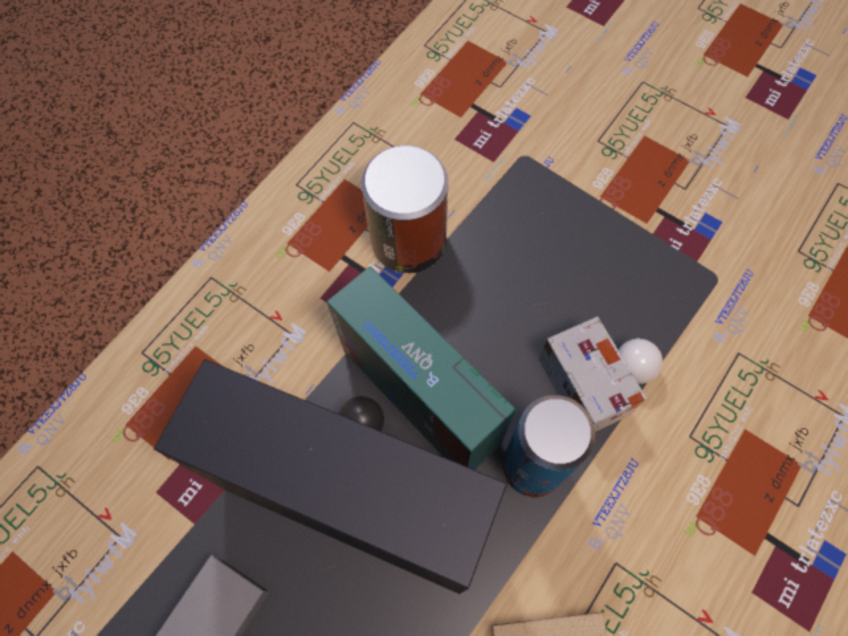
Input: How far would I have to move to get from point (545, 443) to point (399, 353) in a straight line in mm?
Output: 125 mm
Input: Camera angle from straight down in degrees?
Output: 22°
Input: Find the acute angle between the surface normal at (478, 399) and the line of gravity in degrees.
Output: 0°
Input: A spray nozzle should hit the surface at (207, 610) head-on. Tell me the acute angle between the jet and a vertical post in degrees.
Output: 0°
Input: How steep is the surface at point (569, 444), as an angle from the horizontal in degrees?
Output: 0°
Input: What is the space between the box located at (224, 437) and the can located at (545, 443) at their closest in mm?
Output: 31 mm
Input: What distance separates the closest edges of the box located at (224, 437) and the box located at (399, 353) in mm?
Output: 21 mm
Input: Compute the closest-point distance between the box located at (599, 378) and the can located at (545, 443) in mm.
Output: 24 mm
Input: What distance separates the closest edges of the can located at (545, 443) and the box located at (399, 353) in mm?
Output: 6 mm
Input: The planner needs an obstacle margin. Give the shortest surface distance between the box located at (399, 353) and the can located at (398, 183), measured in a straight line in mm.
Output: 52 mm
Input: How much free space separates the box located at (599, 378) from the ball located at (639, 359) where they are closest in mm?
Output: 5 mm
